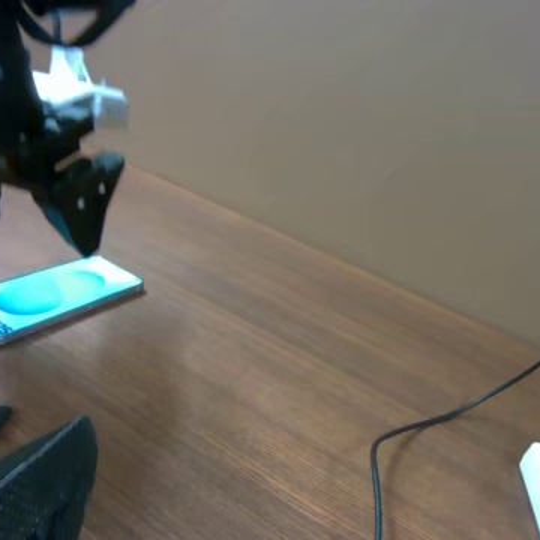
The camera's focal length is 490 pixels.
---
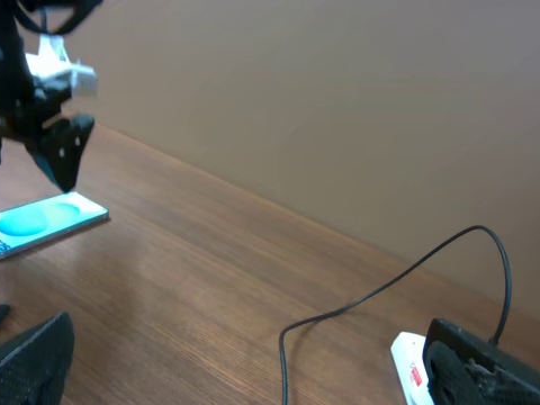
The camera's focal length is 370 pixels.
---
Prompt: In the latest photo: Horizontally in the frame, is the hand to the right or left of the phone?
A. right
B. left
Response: A

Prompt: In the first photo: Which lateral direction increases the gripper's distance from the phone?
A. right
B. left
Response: A

